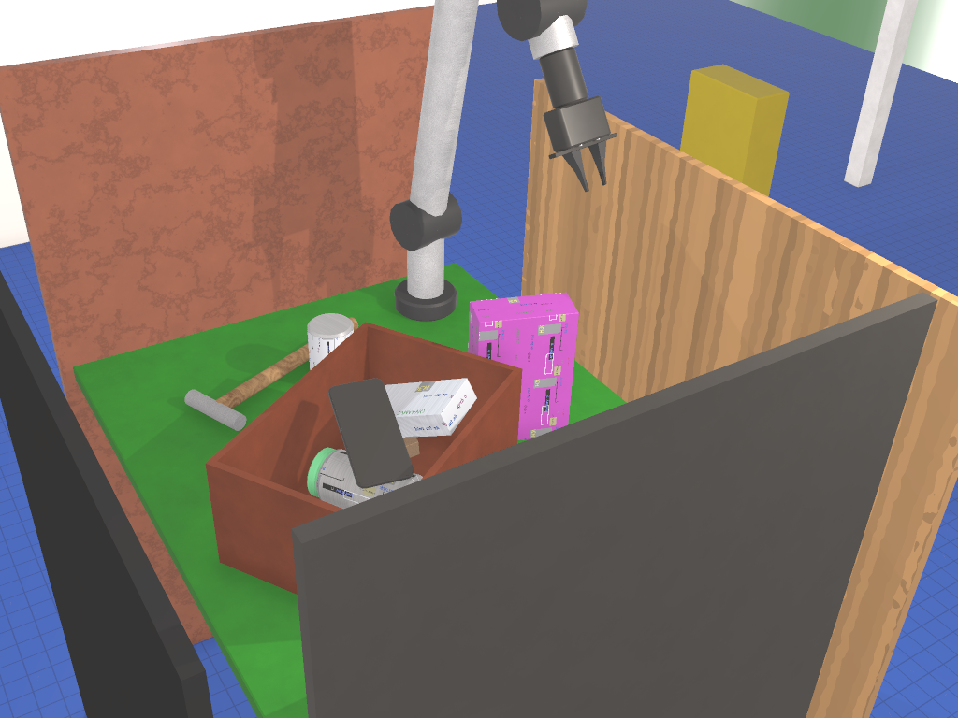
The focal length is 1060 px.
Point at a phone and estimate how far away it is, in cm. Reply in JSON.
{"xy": [370, 433], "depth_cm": 141.9}
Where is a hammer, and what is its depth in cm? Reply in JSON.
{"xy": [247, 390], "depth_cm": 170.3}
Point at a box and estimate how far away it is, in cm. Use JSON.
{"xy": [532, 350], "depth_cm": 156.0}
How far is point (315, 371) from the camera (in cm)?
149.1
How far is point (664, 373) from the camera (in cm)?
192.2
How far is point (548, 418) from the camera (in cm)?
163.9
